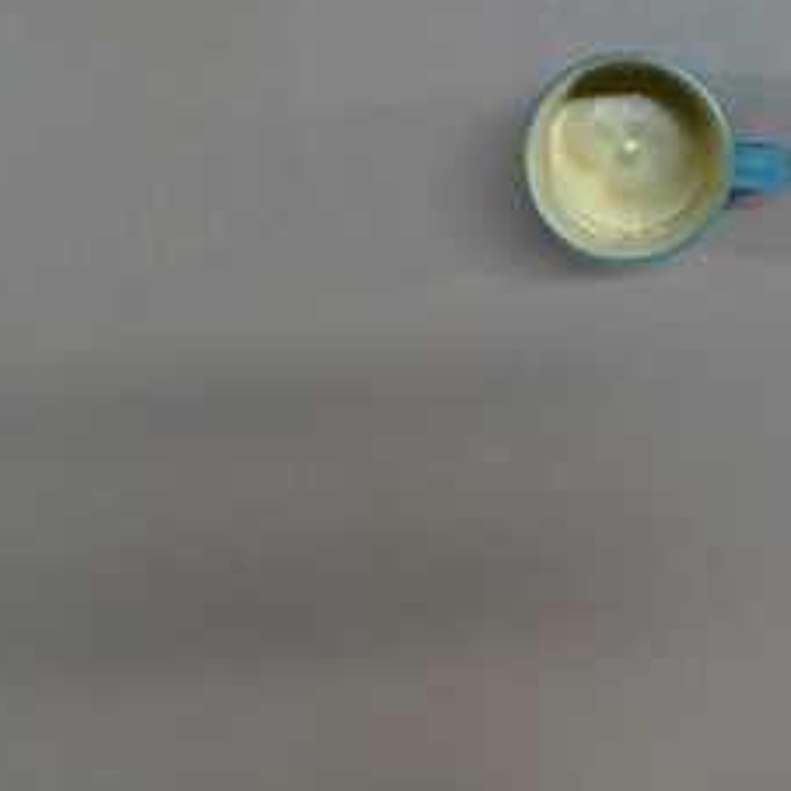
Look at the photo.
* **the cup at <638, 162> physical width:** 9.1 cm
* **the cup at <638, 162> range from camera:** 61.2 cm
